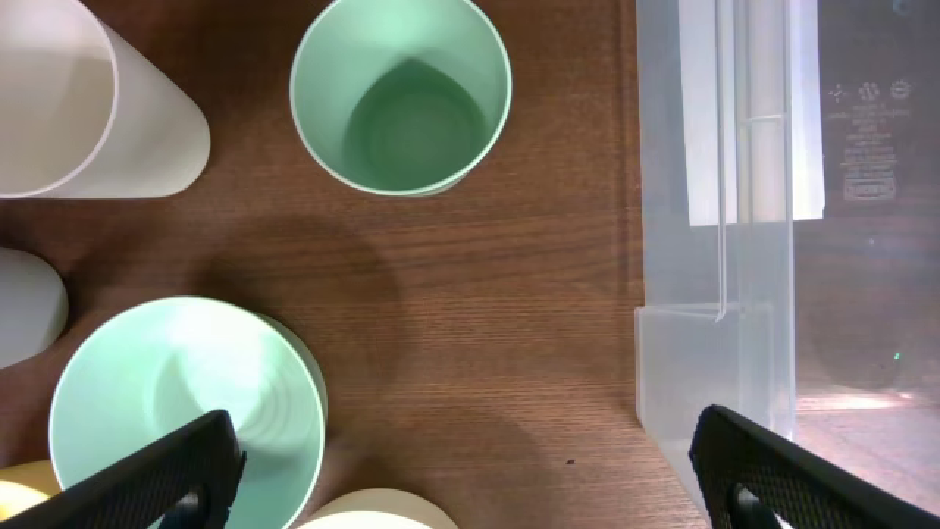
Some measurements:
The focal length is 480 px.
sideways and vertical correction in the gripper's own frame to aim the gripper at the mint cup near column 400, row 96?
3.6 cm left, 4.3 cm up

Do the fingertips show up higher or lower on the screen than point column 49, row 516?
higher

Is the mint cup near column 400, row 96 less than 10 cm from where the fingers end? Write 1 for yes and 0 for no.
0

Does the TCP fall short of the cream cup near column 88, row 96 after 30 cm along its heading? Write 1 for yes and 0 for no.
0

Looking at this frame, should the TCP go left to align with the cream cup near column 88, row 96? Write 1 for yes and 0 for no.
1

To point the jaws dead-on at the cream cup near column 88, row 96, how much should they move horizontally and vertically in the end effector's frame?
18.6 cm left, 4.5 cm up

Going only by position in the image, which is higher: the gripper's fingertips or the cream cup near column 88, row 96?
the cream cup near column 88, row 96

